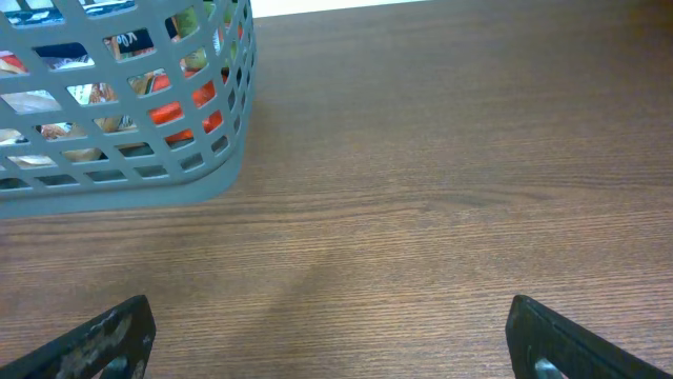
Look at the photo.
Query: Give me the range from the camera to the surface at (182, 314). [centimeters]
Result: 22.9
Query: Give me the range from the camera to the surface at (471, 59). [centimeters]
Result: 41.9
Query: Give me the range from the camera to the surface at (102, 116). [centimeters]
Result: 20.5
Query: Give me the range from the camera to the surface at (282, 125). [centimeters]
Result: 35.7
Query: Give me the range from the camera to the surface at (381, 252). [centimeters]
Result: 24.9
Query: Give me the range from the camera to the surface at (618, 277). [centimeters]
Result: 22.4
